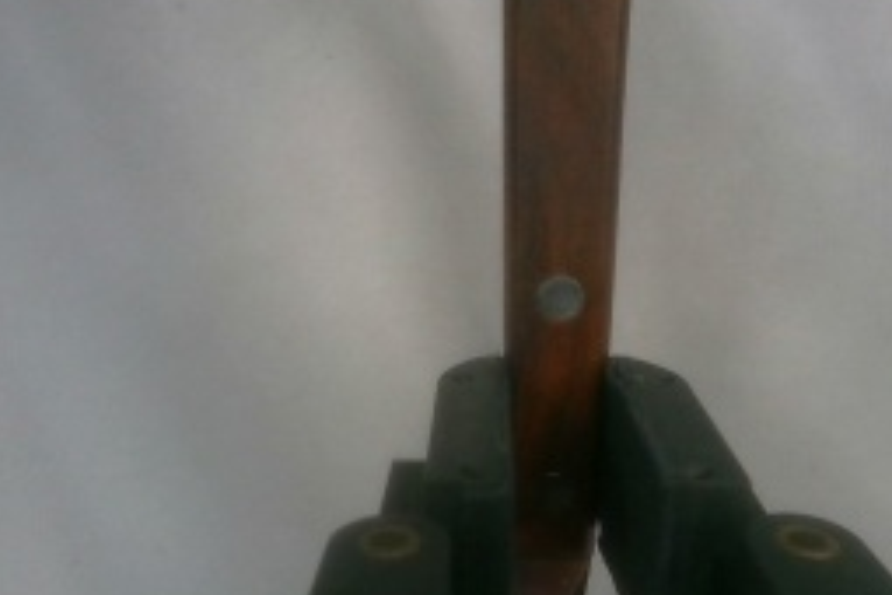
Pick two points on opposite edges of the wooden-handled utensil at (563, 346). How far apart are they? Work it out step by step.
Actual size ≈ 1.1 cm
Endpoints: (508, 346), (606, 346)
Size in pixels = 606 - 508 = 98 px
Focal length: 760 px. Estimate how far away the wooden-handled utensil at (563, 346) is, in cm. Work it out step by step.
Depth = focal length * actual size / size in pixels = 760 * 1.1 / 98 = 8.5 cm
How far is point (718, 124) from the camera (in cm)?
15.1
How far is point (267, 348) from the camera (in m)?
0.15
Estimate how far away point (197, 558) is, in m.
0.14
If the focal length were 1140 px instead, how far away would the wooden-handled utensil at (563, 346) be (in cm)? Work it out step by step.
Depth = focal length * actual size / size in pixels = 1140 * 1.1 / 98 = 12.8 cm
